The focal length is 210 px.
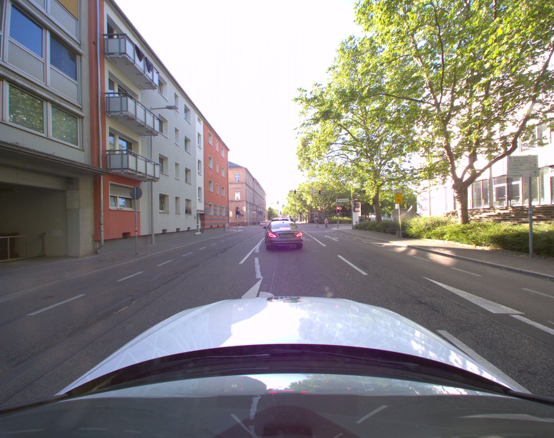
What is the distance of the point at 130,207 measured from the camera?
474 inches

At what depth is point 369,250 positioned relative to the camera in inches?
383

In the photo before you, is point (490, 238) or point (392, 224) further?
point (392, 224)

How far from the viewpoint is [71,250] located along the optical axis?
29.2ft

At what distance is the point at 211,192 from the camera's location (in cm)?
2470

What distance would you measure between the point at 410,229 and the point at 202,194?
19.1 meters

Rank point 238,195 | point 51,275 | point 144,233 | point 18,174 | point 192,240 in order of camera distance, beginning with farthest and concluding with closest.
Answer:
point 238,195 > point 192,240 > point 144,233 > point 18,174 > point 51,275

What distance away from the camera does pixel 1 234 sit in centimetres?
843

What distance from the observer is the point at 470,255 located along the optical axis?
26.2 feet

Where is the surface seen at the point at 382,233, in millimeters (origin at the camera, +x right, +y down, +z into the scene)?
(8921, 1383, 18262)

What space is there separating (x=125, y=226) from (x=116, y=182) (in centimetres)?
229

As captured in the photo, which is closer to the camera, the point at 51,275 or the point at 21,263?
the point at 51,275

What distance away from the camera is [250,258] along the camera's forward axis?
826 cm

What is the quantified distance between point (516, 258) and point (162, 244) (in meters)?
16.7

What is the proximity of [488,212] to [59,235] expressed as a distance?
91.5 feet

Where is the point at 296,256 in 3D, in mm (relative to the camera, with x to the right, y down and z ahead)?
(653, 1540, 8391)

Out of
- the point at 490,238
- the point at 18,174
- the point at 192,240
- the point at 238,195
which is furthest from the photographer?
the point at 238,195

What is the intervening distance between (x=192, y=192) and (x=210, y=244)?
314 inches

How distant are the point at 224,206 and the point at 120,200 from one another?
1823 centimetres

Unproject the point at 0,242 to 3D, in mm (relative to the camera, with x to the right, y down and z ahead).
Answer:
(-11340, 974, 8397)

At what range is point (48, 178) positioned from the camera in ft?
26.9

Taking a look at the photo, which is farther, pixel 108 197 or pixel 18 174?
pixel 108 197

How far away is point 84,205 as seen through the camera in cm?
908
